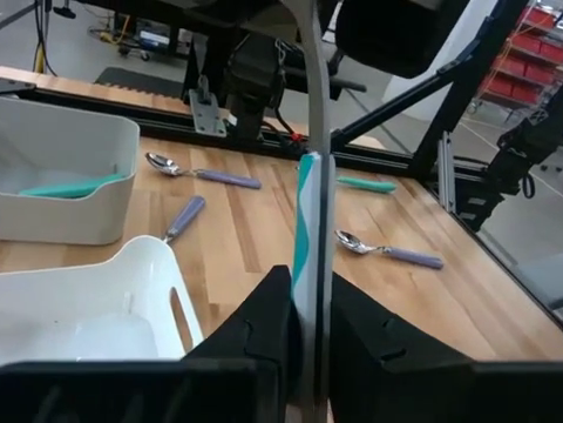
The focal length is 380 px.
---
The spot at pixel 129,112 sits 58.5 centimetres from the camera.
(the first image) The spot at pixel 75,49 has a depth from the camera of 313.7 centimetres.
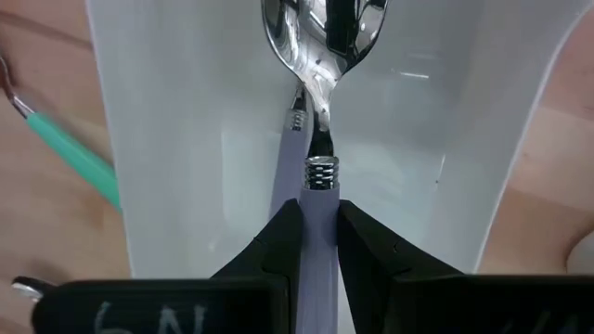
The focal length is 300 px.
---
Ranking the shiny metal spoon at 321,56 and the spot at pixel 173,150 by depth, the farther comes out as the spot at pixel 173,150.
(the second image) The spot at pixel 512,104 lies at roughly 14.3 centimetres from the camera.
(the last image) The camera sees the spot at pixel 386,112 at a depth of 15.1 centimetres.
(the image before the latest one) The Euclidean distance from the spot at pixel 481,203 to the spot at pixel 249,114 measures 55.6 centimetres.
